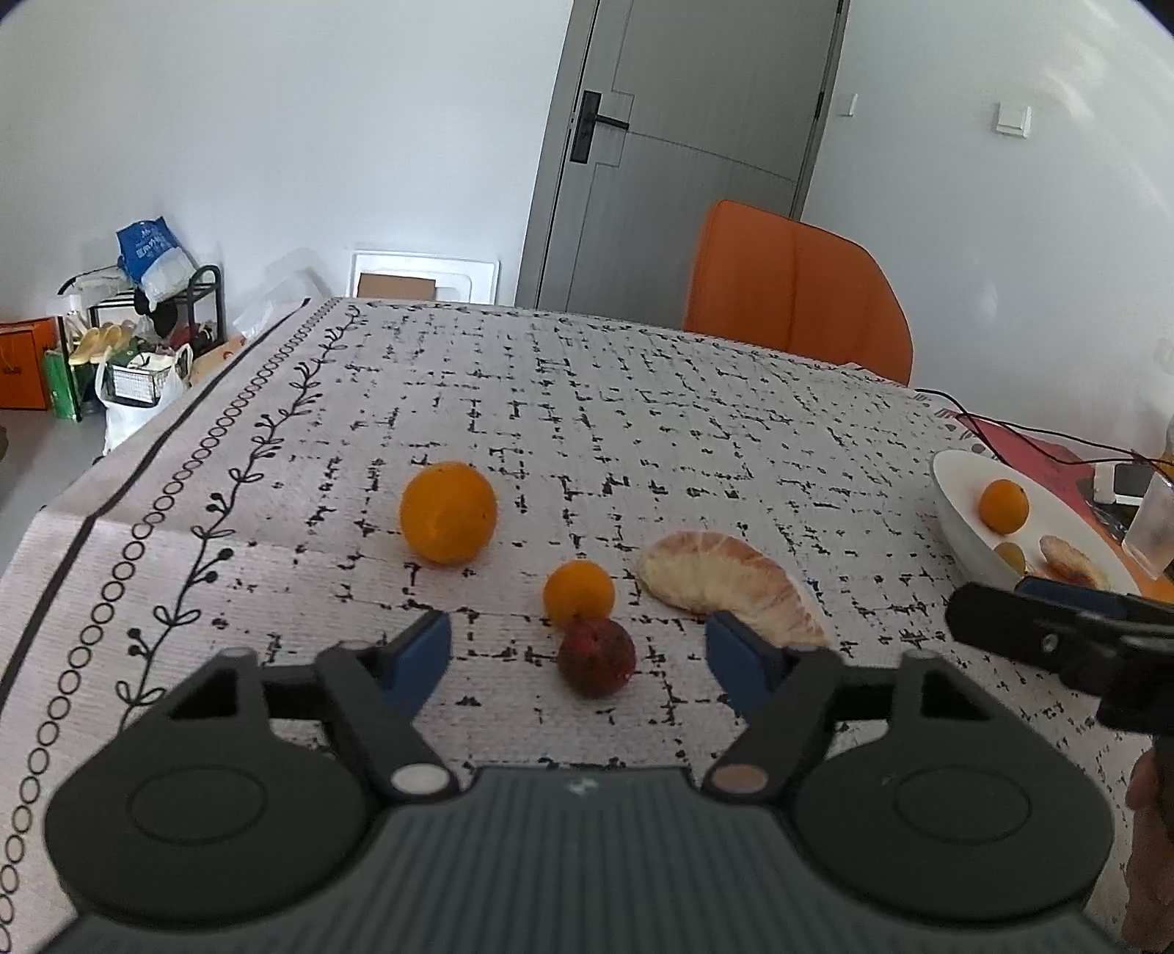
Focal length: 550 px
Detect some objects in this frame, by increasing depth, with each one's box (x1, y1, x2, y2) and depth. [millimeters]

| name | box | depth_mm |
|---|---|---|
| dark red round fruit | [557, 618, 636, 699] | 162 |
| orange fruit | [542, 560, 615, 629] | 184 |
| orange fruit | [399, 462, 497, 566] | 192 |
| brown white oval slice | [636, 531, 830, 647] | 214 |
| small yellow fruit | [994, 541, 1027, 576] | 252 |
| orange fruit | [978, 479, 1029, 535] | 303 |
| white bowl | [932, 450, 1140, 594] | 325 |
| orange chair | [684, 200, 913, 385] | 766 |
| blue plastic bag | [117, 217, 194, 310] | 1151 |
| black metal rack | [57, 265, 227, 420] | 1354 |
| gray door | [538, 0, 837, 327] | 1362 |

